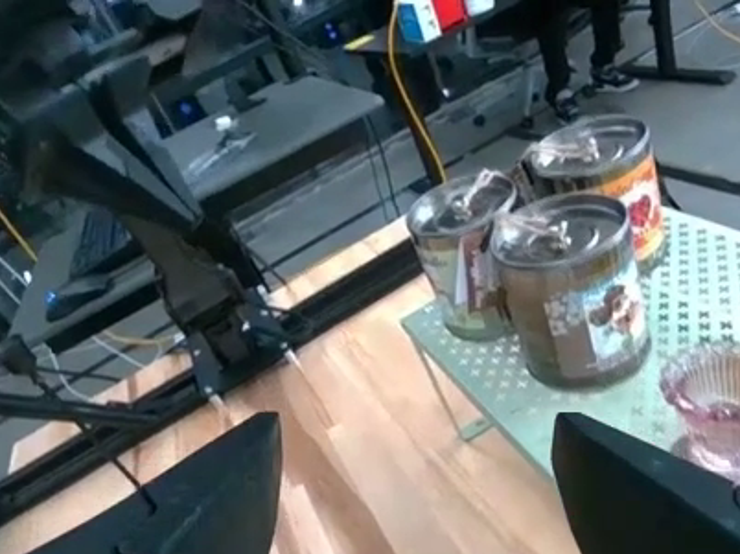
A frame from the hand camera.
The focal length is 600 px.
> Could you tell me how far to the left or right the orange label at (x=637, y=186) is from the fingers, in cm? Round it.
right: 16 centimeters
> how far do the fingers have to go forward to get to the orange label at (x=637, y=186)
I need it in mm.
~288 millimeters
